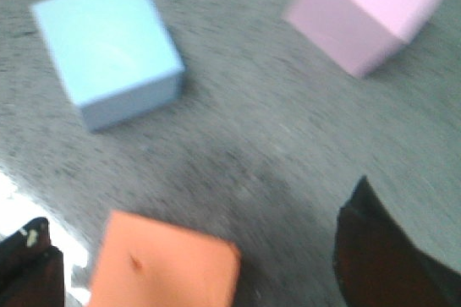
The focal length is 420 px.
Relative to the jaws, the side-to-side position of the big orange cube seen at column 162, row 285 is 1.5 cm left.
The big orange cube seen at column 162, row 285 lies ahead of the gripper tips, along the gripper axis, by 5.8 cm.
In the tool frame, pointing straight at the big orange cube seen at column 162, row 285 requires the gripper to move down.
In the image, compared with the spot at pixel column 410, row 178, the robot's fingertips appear lower.
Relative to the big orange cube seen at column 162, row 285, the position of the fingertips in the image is higher.
